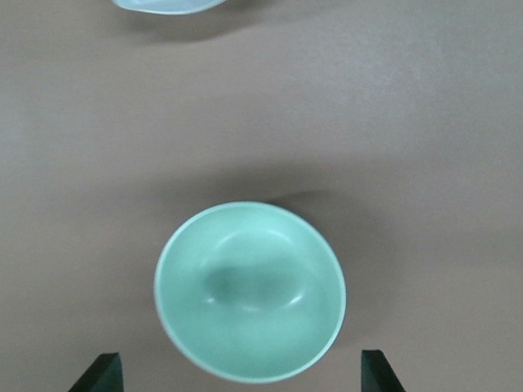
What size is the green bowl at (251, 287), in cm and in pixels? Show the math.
Real size ≈ 13.6 cm
Edges: (155, 292), (345, 292)
Size in pixels = 345 − 155 = 190 px
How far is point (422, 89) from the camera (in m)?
0.281
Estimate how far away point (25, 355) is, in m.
0.373
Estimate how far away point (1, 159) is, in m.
0.332
